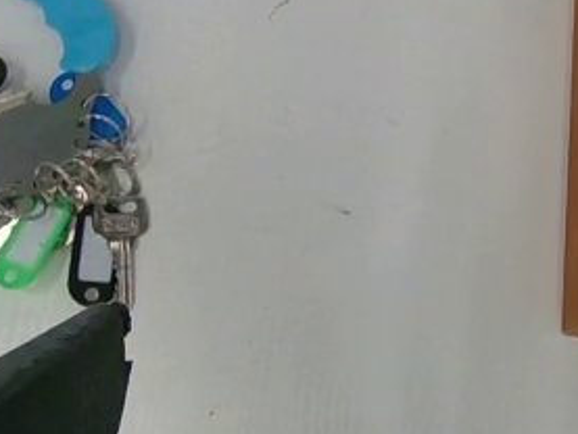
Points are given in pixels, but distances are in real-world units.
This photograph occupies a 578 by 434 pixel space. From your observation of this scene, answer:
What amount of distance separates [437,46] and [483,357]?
153 mm

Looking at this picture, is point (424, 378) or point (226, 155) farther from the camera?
point (226, 155)

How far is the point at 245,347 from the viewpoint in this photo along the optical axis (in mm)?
368

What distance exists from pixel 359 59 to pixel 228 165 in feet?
0.272

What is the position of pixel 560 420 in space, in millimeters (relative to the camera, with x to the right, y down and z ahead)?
(120, 90, 349)

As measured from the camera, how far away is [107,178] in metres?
0.385

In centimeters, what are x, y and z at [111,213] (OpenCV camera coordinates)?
(-8.0, -0.1, 38.2)

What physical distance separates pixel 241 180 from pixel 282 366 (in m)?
0.089

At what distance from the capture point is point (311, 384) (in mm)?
361

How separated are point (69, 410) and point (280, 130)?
0.280 meters

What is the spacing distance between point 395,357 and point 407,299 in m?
0.027

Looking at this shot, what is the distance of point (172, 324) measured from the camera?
0.373 meters

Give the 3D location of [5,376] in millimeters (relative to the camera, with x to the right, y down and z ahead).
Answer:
(-36, 20, 108)

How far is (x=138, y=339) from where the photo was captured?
37.2 cm

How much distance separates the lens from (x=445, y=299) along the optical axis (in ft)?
1.202

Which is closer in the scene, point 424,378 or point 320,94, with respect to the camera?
point 424,378

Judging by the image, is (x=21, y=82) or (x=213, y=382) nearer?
(x=213, y=382)

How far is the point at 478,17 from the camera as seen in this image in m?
0.400

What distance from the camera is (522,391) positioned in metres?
0.354

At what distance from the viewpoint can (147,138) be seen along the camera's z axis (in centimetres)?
39.6

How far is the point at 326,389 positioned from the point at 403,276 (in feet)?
0.202
